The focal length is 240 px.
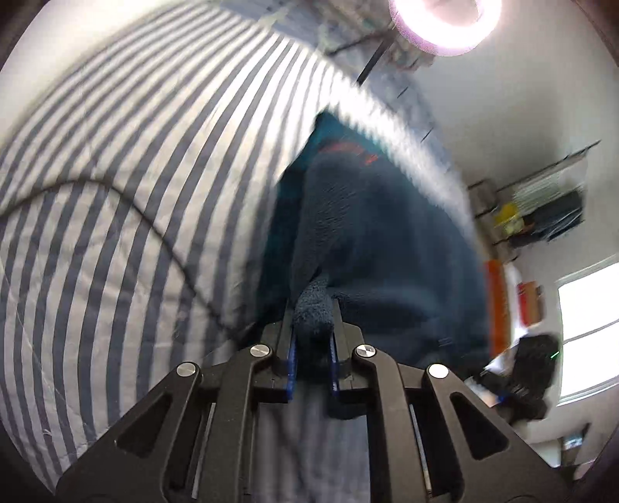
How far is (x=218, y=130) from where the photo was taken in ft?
0.614

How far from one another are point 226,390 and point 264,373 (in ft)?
0.054

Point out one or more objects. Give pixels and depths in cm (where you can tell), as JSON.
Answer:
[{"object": "dark fleece garment", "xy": [371, 232]}, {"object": "striped bed", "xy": [116, 194], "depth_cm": 11.8}]

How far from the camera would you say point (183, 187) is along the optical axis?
155mm

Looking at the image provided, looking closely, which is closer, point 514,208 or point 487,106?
point 487,106

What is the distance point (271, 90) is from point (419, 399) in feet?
1.055

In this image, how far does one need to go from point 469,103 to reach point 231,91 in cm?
180.3

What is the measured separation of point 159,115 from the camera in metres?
0.147

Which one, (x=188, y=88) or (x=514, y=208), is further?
(x=514, y=208)

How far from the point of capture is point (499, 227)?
1.966m

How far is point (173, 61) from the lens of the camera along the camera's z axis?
16.2 centimetres

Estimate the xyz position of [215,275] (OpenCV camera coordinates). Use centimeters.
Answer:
(-6.7, 2.1, 15.9)

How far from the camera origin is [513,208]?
5.803ft

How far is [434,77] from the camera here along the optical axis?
1.131m

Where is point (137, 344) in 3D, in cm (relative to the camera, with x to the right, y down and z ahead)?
(-10.4, 6.0, 10.8)

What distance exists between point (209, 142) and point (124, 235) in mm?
107

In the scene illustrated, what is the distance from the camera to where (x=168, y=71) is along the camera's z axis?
158 millimetres

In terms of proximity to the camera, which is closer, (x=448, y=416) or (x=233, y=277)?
(x=448, y=416)
